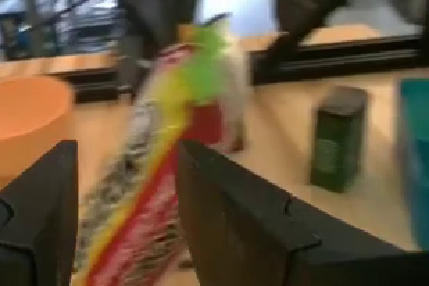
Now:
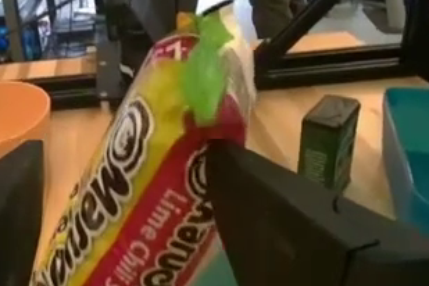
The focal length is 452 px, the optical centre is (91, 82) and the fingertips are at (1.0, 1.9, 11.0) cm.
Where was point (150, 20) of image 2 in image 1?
[158, 26]
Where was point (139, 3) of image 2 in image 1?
[148, 11]
